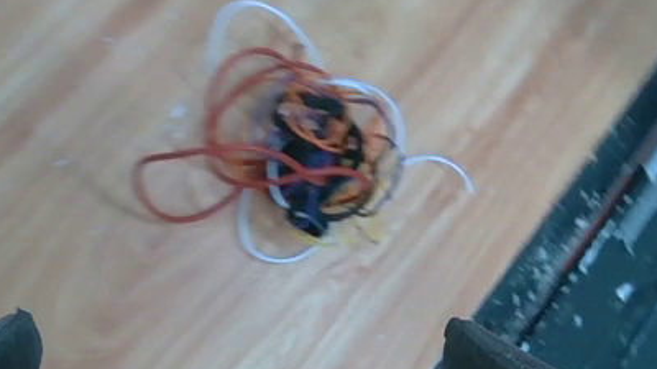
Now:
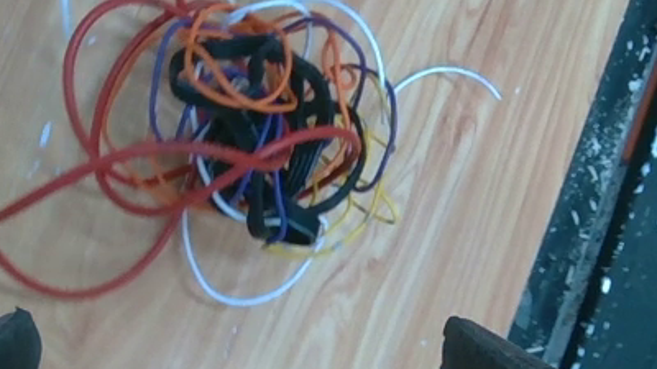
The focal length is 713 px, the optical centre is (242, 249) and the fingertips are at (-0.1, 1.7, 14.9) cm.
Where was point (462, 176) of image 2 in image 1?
[438, 233]
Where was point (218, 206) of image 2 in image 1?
[271, 193]
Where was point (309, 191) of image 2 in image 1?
[329, 204]
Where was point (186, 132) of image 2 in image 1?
[269, 142]
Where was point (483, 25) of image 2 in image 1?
[477, 141]
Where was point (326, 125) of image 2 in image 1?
[354, 168]
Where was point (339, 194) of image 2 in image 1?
[346, 213]
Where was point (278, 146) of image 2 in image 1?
[321, 171]
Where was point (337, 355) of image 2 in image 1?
[319, 320]
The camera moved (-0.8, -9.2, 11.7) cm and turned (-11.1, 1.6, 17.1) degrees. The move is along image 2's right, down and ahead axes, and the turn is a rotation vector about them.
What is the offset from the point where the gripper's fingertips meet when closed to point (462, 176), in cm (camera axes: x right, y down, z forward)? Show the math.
In image 1: (438, 233)
Lens distortion: small
Without the rotation = (438, 233) rotated by (11.1, -1.6, -17.1) degrees = (388, 39)
Disparity in y = 39 − 176 = -137 px
Pixels from centre = 39 − 249 = -210 px
Depth = (focal length × move down − pixels from centre × move ahead) ÷ disparity = (713 × (-9.2) − (-210) × 11.7) ÷ (-137) = (-6559.6 − (-2457)) ÷ (-137) = -4102.6 ÷ (-137) = 29.9 cm
Right of the camera = (x − centre x) × depth ÷ focal length = (462 − 242) × 29.9 ÷ 713 = 9.2 cm
Down from the camera = (y − centre y) × depth ÷ focal length = (176 − 249) × 29.9 ÷ 713 = -3.1 cm
Offset = (right, down, depth) − fingertips = (9.2, -3.1, 29.9) − (-0.1, 1.7, 14.9) = (9.3, -4.8, 15.0) cm
If I closed now, would that point be between the fingertips? no
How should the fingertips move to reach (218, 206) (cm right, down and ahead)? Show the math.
In image 1: (271, 193)
Lens distortion: small
Without the rotation = (271, 193) rotated by (11.1, -1.6, -17.1) degrees = (213, 49)
Disparity in y = 49 − 206 = -157 px
Pixels from centre = 49 − 249 = -200 px
Depth = (focal length × move down − pixels from centre × move ahead) ÷ disparity = (713 × (-9.2) − (-200) × 11.7) ÷ (-157) = (-6559.6 − (-2340)) ÷ (-157) = -4219.6 ÷ (-157) = 26.9 cm
Right of the camera = (x − centre x) × depth ÷ focal length = (218 − 242) × 26.9 ÷ 713 = -0.9 cm
Down from the camera = (y − centre y) × depth ÷ focal length = (206 − 249) × 26.9 ÷ 713 = -1.6 cm
Offset = (right, down, depth) − fingertips = (-0.9, -1.6, 26.9) − (-0.1, 1.7, 14.9) = (-0.8, -3.3, 12.0) cm
If I closed now, would that point be between the fingertips? no
